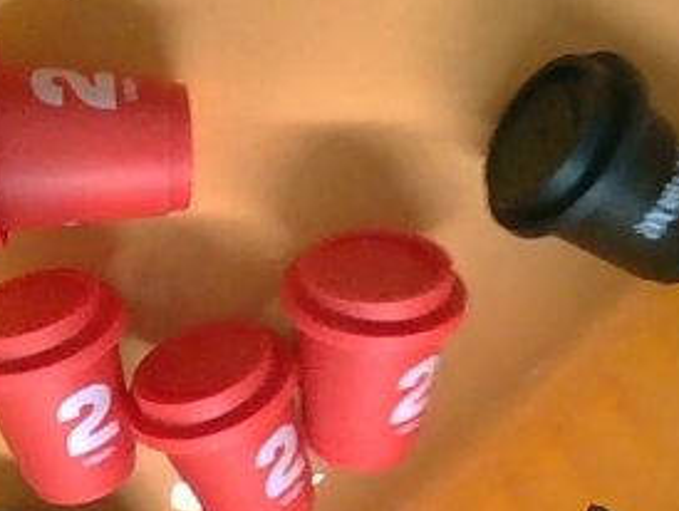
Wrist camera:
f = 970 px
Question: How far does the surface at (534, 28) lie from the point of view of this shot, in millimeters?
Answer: 197 millimeters

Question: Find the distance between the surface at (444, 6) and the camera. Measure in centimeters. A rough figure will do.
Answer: 19 centimeters

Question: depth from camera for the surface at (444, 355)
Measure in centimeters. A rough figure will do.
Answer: 22 centimeters

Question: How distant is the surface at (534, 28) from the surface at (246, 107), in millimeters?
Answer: 57 millimeters

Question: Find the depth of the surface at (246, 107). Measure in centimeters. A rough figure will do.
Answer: 20 centimeters

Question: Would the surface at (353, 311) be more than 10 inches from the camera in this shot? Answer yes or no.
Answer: No

